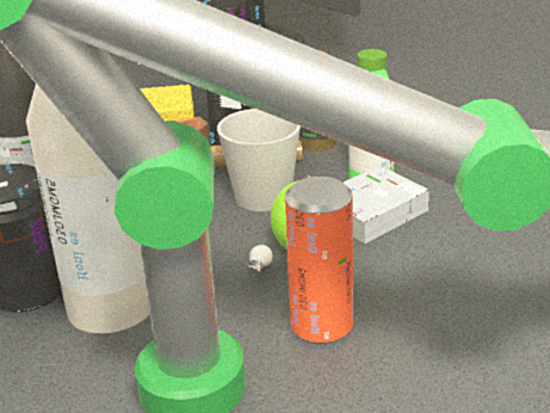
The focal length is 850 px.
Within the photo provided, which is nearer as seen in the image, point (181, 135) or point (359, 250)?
point (181, 135)

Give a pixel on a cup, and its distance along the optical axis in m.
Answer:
(258,161), 0.852 m

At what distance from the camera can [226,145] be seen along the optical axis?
0.86 meters

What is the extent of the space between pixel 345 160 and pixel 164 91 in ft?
0.89

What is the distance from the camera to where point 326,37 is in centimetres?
133.7

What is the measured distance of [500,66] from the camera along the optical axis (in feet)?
3.96

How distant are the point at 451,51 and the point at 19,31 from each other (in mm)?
885

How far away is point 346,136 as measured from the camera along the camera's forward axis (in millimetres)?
511

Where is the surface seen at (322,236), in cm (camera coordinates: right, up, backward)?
(3.7, -2.3, -64.8)

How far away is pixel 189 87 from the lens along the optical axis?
1108 millimetres

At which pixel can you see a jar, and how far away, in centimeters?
(11,238), 72.4 centimeters

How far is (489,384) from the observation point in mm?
653

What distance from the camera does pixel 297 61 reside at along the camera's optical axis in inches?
19.49

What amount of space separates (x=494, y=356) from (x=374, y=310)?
0.11 meters

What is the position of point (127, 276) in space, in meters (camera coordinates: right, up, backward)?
(-0.121, -0.057, -0.718)

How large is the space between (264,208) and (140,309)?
0.658 ft

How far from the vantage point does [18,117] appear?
797mm
